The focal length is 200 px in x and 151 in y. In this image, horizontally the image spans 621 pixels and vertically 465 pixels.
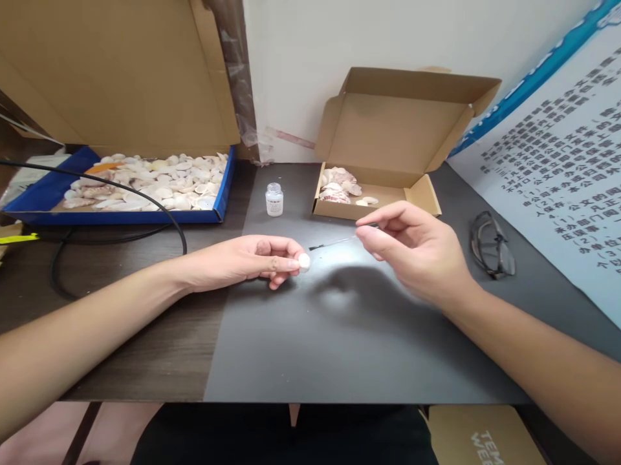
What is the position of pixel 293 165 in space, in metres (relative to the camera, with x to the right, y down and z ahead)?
(-0.035, -0.177, 0.401)

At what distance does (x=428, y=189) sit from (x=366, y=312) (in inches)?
10.23

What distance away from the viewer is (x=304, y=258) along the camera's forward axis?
0.206 m

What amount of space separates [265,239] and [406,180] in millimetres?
302

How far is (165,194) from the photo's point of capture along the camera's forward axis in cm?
29.4

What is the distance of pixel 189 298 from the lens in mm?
216

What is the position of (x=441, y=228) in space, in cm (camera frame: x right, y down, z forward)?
(10.4, -0.4, 17.5)

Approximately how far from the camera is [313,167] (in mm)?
405

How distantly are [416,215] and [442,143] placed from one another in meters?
0.235

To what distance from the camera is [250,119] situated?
0.308 metres

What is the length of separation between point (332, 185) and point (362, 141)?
10.1 cm

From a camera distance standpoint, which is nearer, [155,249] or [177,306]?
[177,306]

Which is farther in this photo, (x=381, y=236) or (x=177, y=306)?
(x=177, y=306)

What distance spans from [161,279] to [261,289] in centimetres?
10.2

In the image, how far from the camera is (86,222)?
258 millimetres

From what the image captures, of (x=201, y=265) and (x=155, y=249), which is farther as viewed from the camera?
(x=155, y=249)

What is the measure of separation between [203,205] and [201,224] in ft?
0.122

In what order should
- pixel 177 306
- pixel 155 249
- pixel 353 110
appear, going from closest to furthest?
pixel 177 306
pixel 155 249
pixel 353 110

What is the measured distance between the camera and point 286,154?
380 millimetres

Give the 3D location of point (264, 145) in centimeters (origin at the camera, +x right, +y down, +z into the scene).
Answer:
(-8.0, -20.2, 34.6)

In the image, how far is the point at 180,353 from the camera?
7.20 inches

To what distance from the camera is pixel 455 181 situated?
43.6 centimetres

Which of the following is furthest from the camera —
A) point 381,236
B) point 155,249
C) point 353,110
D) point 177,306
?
point 353,110
